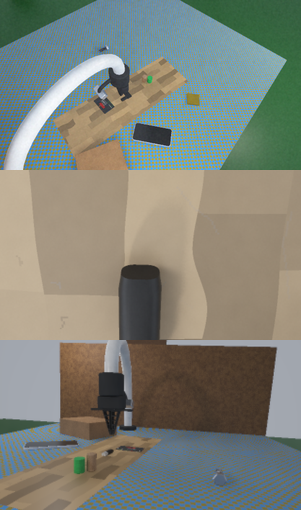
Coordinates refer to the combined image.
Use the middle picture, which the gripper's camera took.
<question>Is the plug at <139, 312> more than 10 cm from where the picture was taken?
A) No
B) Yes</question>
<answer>B)</answer>
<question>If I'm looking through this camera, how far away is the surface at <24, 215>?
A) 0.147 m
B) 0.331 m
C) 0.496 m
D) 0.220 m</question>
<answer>A)</answer>
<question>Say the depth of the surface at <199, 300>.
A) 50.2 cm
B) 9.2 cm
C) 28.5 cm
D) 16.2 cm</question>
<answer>D)</answer>
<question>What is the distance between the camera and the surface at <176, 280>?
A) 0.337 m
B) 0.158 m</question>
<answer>B)</answer>
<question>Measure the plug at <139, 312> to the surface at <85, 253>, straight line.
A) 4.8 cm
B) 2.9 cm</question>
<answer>B)</answer>
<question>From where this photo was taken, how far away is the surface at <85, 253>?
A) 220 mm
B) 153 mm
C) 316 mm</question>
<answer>B)</answer>
